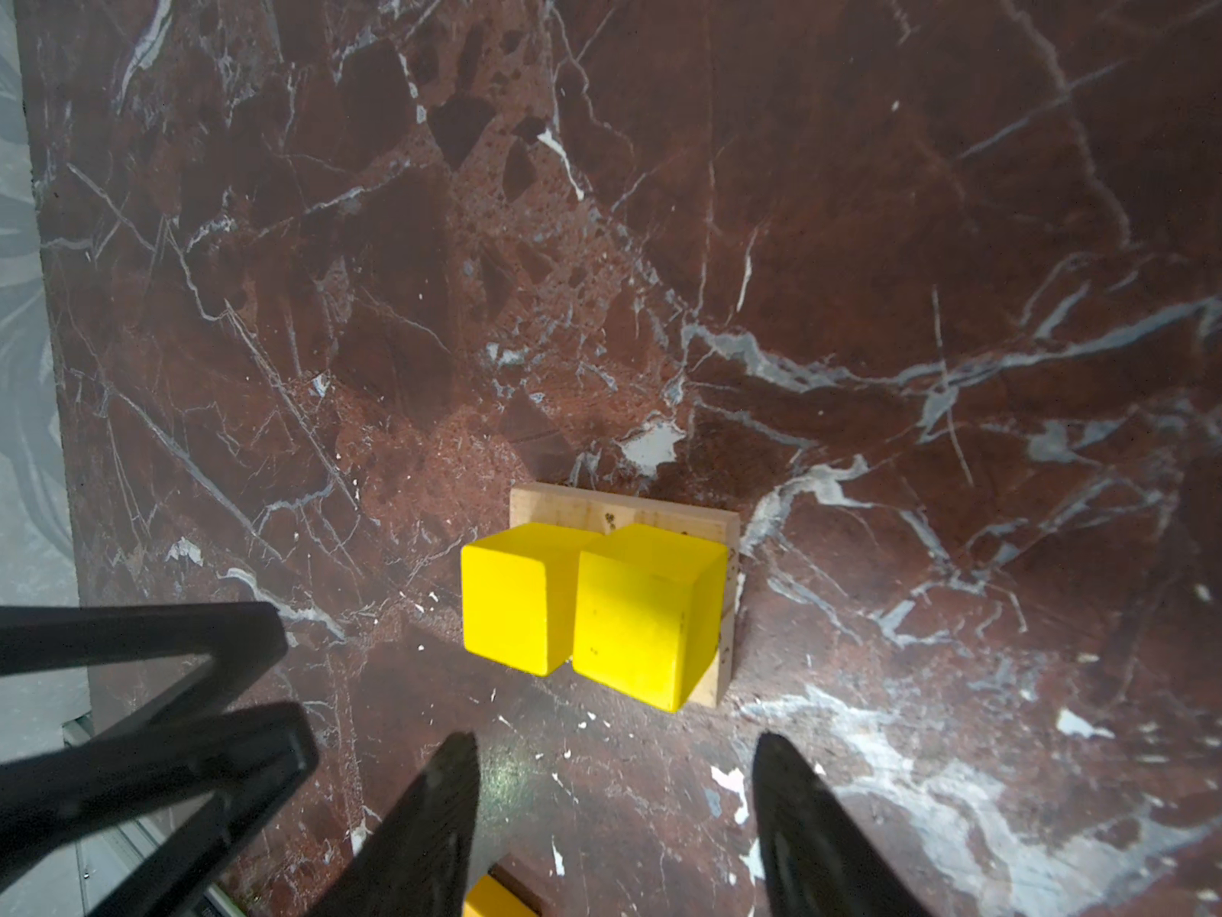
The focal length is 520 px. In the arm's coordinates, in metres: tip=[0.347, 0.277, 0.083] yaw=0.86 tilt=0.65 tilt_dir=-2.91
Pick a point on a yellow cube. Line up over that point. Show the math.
Yellow cube: at (651, 578)
Where the gripper would land: (669, 685)
Offset right in the picture ≈ -0.005 m
Offset up in the picture ≈ 0.022 m
Picture right, in the arm's axes = (cos(yaw), sin(yaw)) = (cos(0.86), sin(0.86)) = (0.652, 0.758)
Picture up, in the arm's axes = (-sin(yaw), cos(yaw)) = (-0.758, 0.652)
Move = offset right × picture right + offset up × picture up = -0.005 × (0.652, 0.758) + 0.022 × (-0.758, 0.652) = (-0.020, 0.011) m
Goal = tip + move = (0.347, 0.277) + (-0.020, 0.011) = (0.327, 0.288) m
Length of the move = √((-0.020)² + 0.011²) = 0.023 m
Already lined up (within 0.02 m)? 0.023 ≥ 0.02, so no
